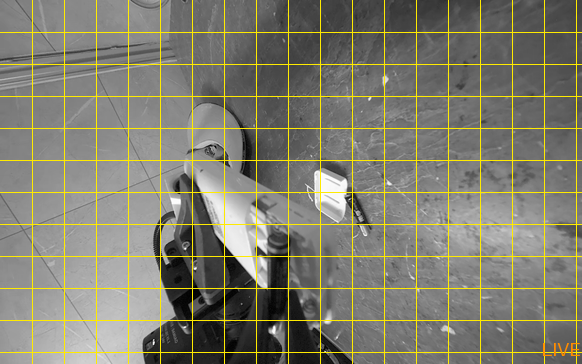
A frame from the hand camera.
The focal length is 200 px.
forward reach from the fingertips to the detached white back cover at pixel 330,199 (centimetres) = 14.8
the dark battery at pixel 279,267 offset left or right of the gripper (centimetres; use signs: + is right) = +0.1
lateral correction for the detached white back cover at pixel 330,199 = right
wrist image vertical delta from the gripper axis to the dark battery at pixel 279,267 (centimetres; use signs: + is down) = -2.6
